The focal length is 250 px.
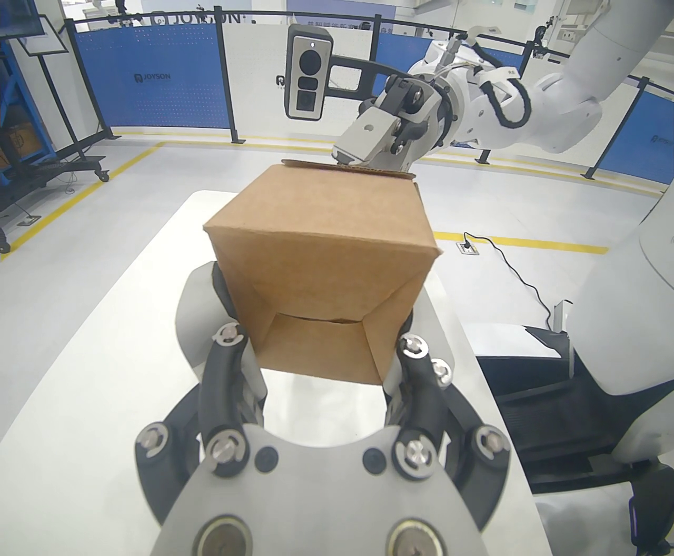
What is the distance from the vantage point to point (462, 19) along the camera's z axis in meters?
3.11

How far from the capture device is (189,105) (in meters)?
2.62

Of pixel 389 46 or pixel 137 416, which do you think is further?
pixel 389 46

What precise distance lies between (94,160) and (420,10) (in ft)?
14.57

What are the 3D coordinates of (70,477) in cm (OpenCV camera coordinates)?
(-25.2, 19.5, 22.2)

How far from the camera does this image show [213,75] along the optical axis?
2419mm

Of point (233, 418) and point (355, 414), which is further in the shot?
point (355, 414)

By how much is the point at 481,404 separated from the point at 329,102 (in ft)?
9.94

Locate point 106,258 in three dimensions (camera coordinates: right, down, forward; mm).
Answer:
(-1211, -135, 1362)

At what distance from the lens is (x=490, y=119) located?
0.26 m

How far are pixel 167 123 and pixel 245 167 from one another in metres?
1.32

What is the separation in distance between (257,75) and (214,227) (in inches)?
124.24

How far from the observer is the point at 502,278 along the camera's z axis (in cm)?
146.7

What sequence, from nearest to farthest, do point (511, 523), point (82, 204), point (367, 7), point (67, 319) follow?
point (511, 523) < point (67, 319) < point (82, 204) < point (367, 7)

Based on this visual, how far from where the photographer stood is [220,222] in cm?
8.6

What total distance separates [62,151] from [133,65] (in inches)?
44.05

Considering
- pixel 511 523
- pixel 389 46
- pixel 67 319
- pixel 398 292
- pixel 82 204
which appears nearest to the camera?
pixel 398 292

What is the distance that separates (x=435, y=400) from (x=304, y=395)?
0.886 ft

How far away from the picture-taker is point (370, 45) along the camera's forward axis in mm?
2178

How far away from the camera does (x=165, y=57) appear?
2303 mm

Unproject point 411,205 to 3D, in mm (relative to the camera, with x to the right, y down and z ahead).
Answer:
(36, -31, 100)

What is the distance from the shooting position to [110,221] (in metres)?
1.62

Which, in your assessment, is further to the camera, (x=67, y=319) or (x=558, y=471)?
(x=67, y=319)
